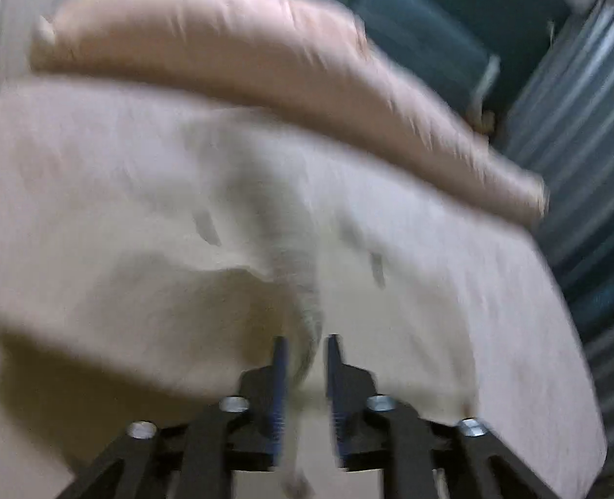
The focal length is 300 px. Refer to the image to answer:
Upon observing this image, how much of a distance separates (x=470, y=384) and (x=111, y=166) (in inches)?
22.99

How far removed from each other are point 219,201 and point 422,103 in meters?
0.623

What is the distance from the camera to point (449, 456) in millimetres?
59

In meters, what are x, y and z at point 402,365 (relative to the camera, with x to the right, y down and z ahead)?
(0.118, 0.140, 0.335)

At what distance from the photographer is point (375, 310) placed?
1.222 ft

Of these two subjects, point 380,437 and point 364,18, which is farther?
point 364,18

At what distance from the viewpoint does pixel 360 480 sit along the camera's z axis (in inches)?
8.58

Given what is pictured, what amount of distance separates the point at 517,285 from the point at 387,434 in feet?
2.808

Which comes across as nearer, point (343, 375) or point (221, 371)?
point (343, 375)

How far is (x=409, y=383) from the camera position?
0.321 m

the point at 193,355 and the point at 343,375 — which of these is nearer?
the point at 343,375

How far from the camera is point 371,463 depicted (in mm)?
64

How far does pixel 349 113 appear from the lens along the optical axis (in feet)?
2.159

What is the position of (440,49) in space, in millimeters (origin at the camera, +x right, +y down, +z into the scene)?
(831, -1274, 1450)

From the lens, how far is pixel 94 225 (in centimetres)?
25.9

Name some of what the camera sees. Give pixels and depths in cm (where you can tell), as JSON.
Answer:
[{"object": "grey ribbed wall", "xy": [611, 139]}, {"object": "dark teal sofa", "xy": [402, 17]}, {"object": "pale pink bed cover", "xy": [499, 315], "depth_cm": 53.5}, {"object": "cream sweater", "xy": [187, 217], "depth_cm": 32.9}, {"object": "peach pillow", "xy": [256, 56], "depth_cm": 54.1}]

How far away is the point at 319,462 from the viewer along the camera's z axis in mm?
219

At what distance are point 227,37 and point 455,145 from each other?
64.7 centimetres
